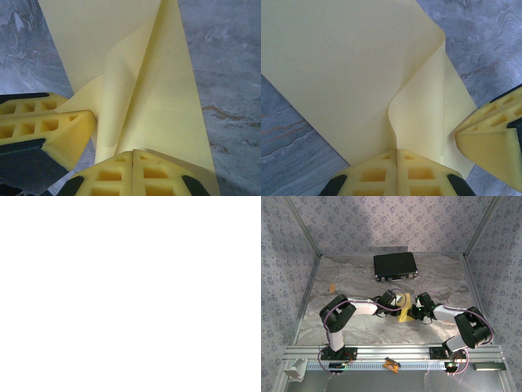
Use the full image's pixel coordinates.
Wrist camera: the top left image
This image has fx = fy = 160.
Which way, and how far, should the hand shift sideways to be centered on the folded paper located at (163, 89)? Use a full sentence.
The left-right offset of the folded paper located at (163, 89) with respect to the end effector is 14mm to the right.
